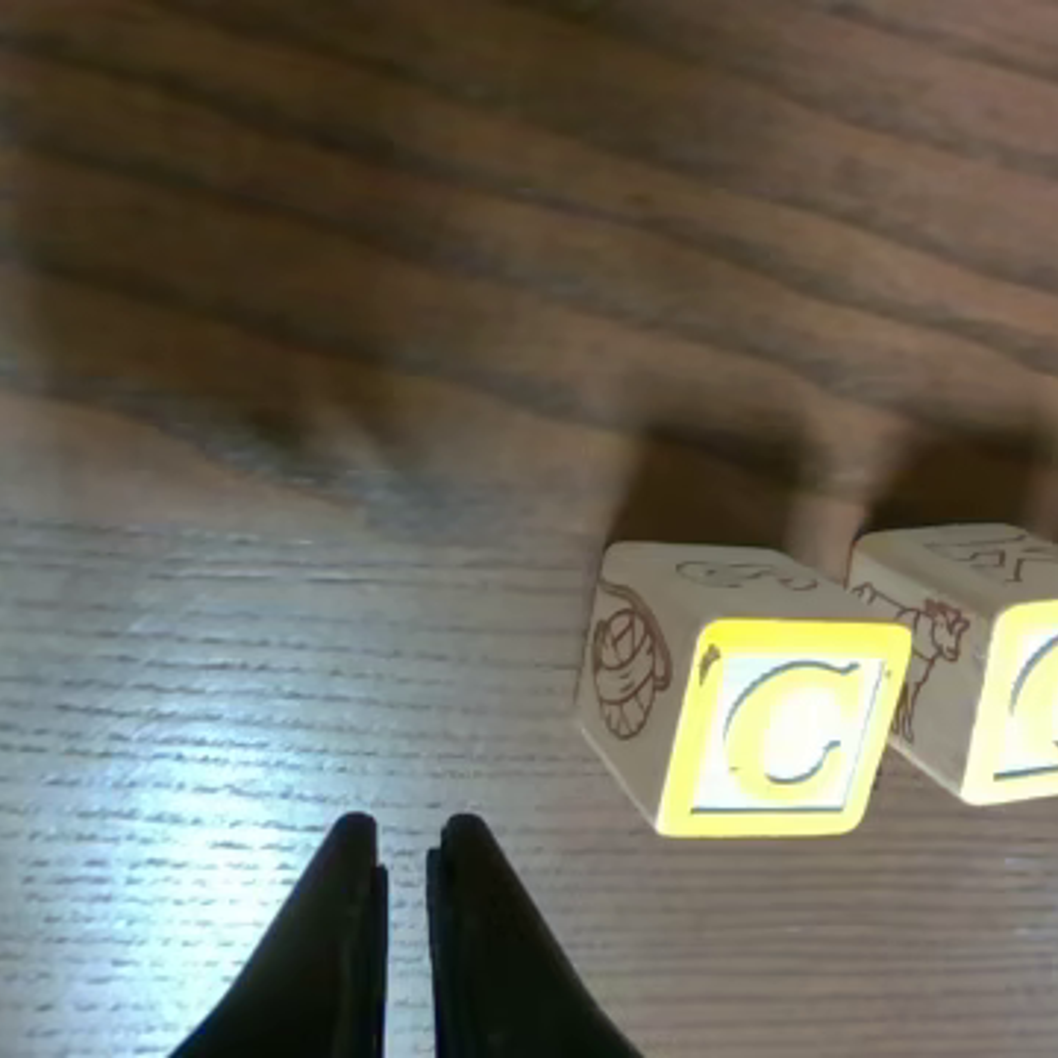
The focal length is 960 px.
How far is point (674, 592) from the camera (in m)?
0.122
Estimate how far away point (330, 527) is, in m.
0.131
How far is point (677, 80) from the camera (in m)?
0.123
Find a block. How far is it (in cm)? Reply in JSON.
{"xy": [742, 665], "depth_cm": 11.5}
